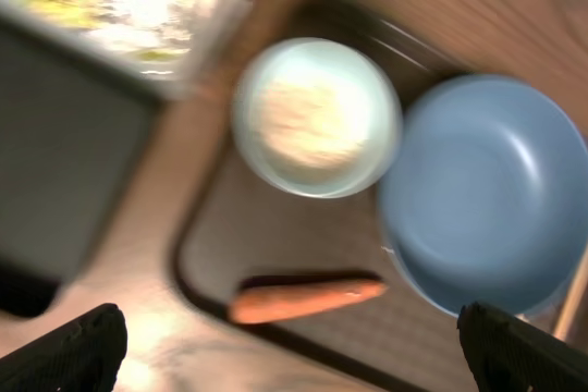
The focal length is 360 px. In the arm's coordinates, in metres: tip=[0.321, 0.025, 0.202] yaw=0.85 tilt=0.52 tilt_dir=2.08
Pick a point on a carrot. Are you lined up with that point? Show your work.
Carrot: pixel (269, 304)
Going straight down, the gripper lands at: (243, 244)
Gap right in the picture ≈ 0.019 m
Gap up in the picture ≈ -0.044 m
Picture right, in the arm's axes = (cos(yaw), sin(yaw)) = (cos(0.85), sin(0.85)) = (0.660, 0.751)
Picture up, in the arm's axes = (-sin(yaw), cos(yaw)) = (-0.751, 0.660)
Move = gap right × picture right + gap up × picture up = 0.019 × (0.660, 0.751) + (-0.044) × (-0.751, 0.660) = (0.046, -0.015) m
Target = tip + move = (0.321, 0.025) + (0.046, -0.015) = (0.367, 0.010) m
Length of the move = √(0.046² + (-0.015)²) = 0.048 m
Lined up (within 0.02 m)? 0.048 ≥ 0.02, so no
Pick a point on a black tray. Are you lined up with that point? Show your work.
Black tray: pixel (264, 232)
Going straight down, the gripper lands at: (243, 244)
Gap right in the picture ≈ 0.017 m
Gap up in the picture ≈ 0.010 m
Picture right, in the arm's axes = (cos(yaw), sin(yaw)) = (cos(0.85), sin(0.85)) = (0.660, 0.751)
Picture up, in the arm's axes = (-sin(yaw), cos(yaw)) = (-0.751, 0.660)
Move = gap right × picture right + gap up × picture up = 0.017 × (0.660, 0.751) + 0.010 × (-0.751, 0.660) = (0.004, 0.019) m
Target = tip + move = (0.321, 0.025) + (0.004, 0.019) = (0.325, 0.044) m
Length of the move = √(0.004² + 0.019²) = 0.019 m
Lined up (within 0.02 m)? 0.019 < 0.02, so yes
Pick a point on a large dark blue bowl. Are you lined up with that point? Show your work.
Large dark blue bowl: pixel (489, 185)
Going straight down, the gripper lands at: (243, 244)
Gap right in the picture ≈ 0.233 m
Gap up in the picture ≈ 0.053 m
Picture right, in the arm's axes = (cos(yaw), sin(yaw)) = (cos(0.85), sin(0.85)) = (0.660, 0.751)
Picture up, in the arm's axes = (-sin(yaw), cos(yaw)) = (-0.751, 0.660)
Move = gap right × picture right + gap up × picture up = 0.233 × (0.660, 0.751) + 0.053 × (-0.751, 0.660) = (0.114, 0.210) m
Target = tip + move = (0.321, 0.025) + (0.114, 0.210) = (0.435, 0.235) m
Length of the move = √(0.114² + 0.210²) = 0.239 m
Lined up (within 0.02 m)? 0.239 ≥ 0.02, so no
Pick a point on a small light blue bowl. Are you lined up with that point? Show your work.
Small light blue bowl: pixel (305, 59)
Going straight down, the gripper lands at: (243, 244)
Gap right in the picture ≈ 0.046 m
Gap up in the picture ≈ 0.149 m
Picture right, in the arm's axes = (cos(yaw), sin(yaw)) = (cos(0.85), sin(0.85)) = (0.660, 0.751)
Picture up, in the arm's axes = (-sin(yaw), cos(yaw)) = (-0.751, 0.660)
Move = gap right × picture right + gap up × picture up = 0.046 × (0.660, 0.751) + 0.149 × (-0.751, 0.660) = (-0.082, 0.133) m
Target = tip + move = (0.321, 0.025) + (-0.082, 0.133) = (0.239, 0.158) m
Length of the move = √((-0.082)² + 0.133²) = 0.156 m
Lined up (within 0.02 m)? 0.156 ≥ 0.02, so no
